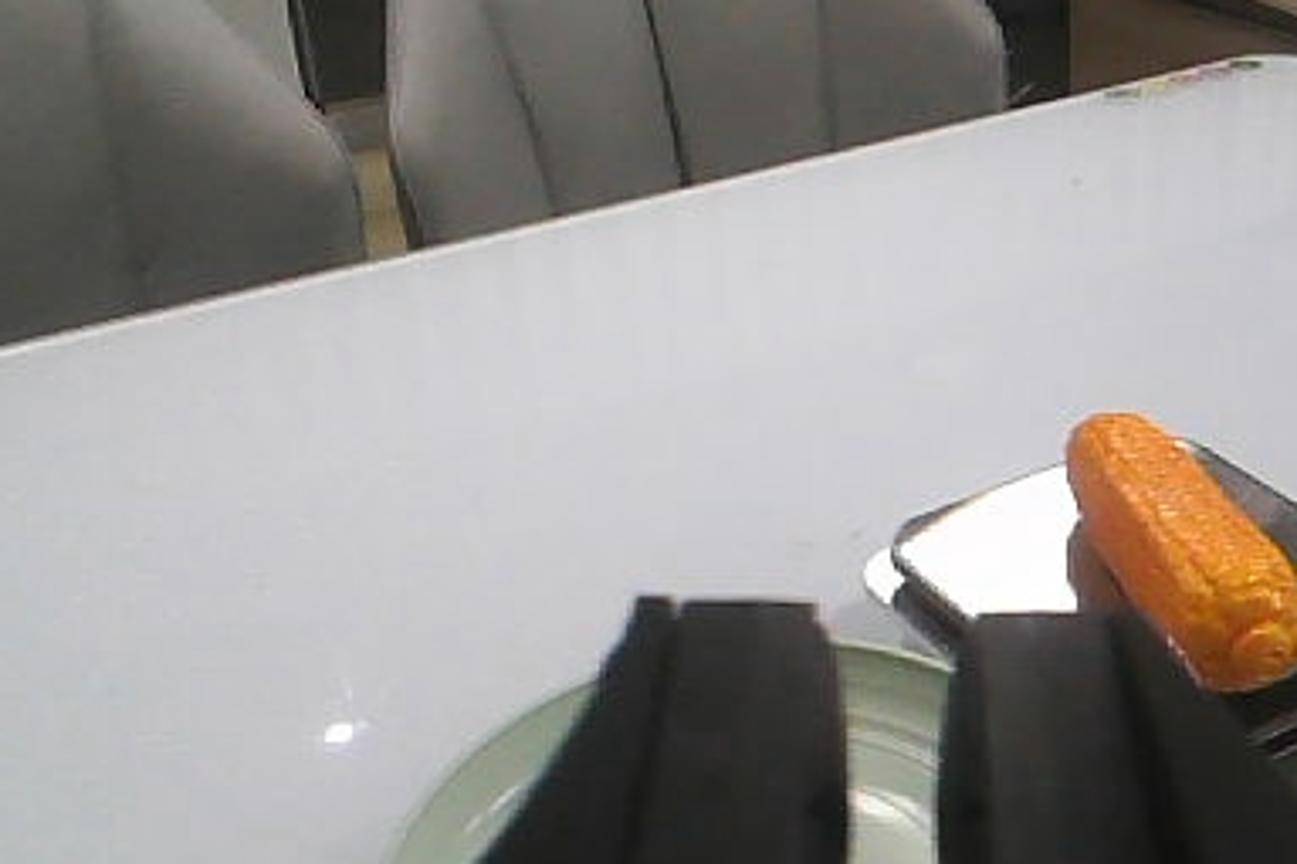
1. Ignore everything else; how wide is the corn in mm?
Around 43 millimeters
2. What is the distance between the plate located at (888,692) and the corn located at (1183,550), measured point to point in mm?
Around 106 millimeters
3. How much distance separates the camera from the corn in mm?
Around 494 millimeters
